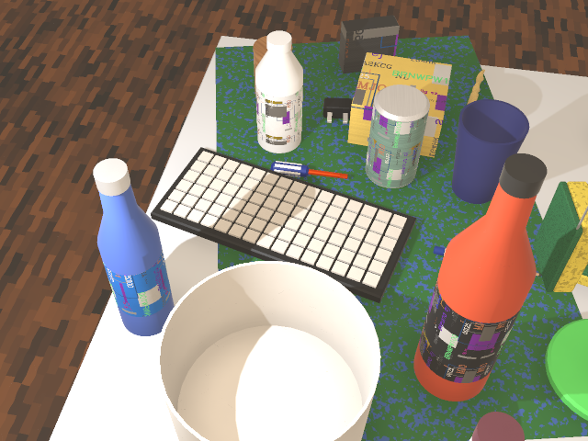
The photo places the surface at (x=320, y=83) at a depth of 1051 mm.
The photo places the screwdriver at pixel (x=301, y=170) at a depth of 914 mm.
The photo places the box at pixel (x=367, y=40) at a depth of 1028 mm.
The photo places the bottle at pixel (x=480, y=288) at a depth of 581 mm.
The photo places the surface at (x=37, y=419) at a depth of 1676 mm.
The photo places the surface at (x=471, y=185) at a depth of 872 mm.
